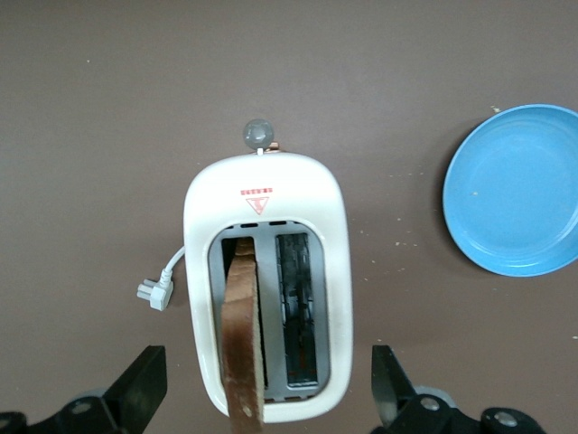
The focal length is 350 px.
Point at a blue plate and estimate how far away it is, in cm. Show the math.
Location: (510, 187)
Opposite edges: (510, 109), (510, 275)
Apparent span = 275 − 109 = 166 px
Physical span ≈ 19.2 cm
Depth = focal length × physical span ÷ apparent span = 350 × 19.2 ÷ 166 = 40.5 cm
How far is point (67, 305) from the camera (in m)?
0.438
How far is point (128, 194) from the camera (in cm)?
41.9
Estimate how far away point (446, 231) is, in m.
0.428
